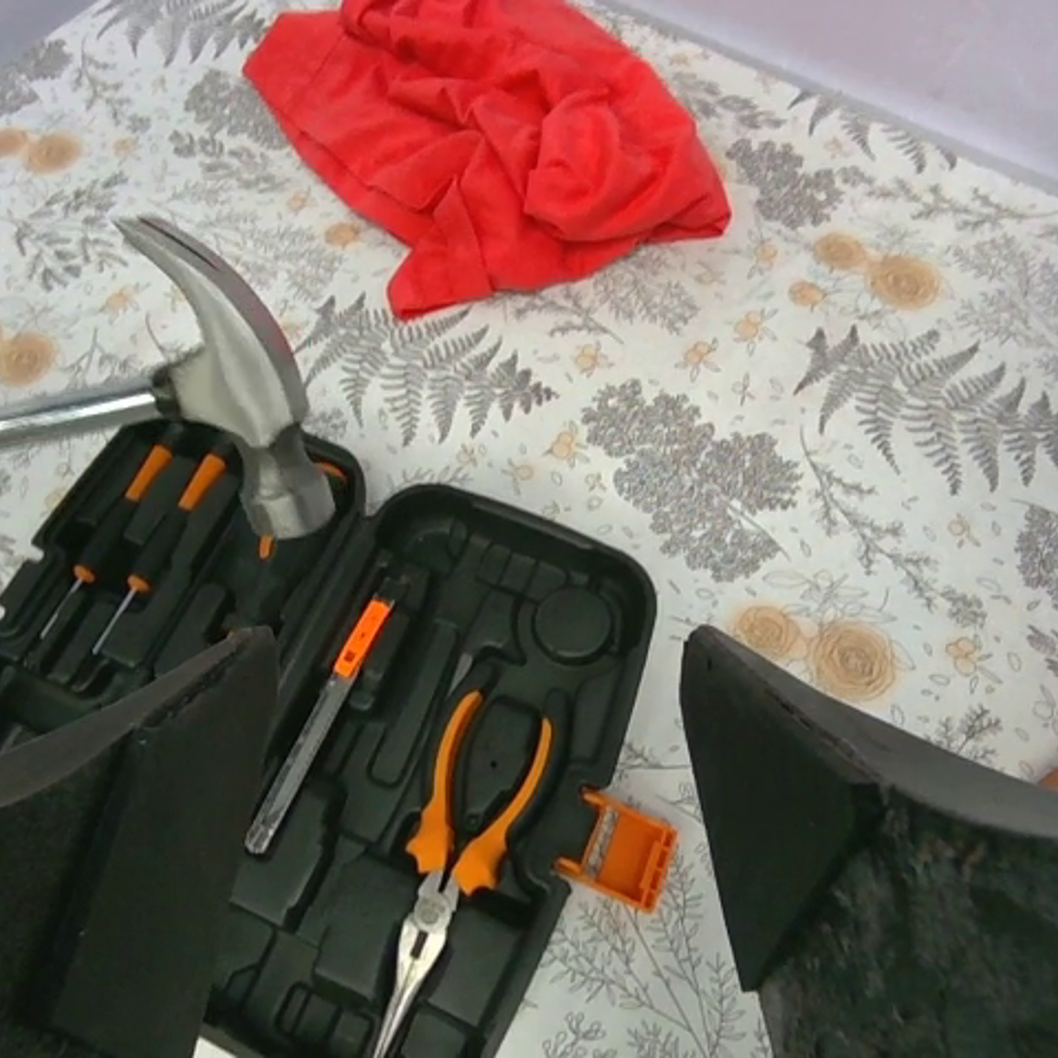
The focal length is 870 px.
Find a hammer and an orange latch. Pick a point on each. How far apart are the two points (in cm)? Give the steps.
Hammer: at (239, 384), depth: about 18.1 cm
Orange latch: at (631, 847), depth: about 36.9 cm
Gap across the image: about 20.1 cm
Depth gap = 36.9 - 18.1 = 18.8 cm
Distance = sqrt(gap across the image^2 + depth gap^2) = sqrt(20.1^2 + 18.8^2) = 27.5 cm
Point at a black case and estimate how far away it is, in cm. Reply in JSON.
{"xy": [556, 607], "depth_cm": 40.6}
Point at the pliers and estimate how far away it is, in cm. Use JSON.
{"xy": [430, 847], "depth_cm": 35.5}
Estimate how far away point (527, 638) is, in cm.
40.7
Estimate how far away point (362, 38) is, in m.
0.57
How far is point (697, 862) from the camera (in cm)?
37.0
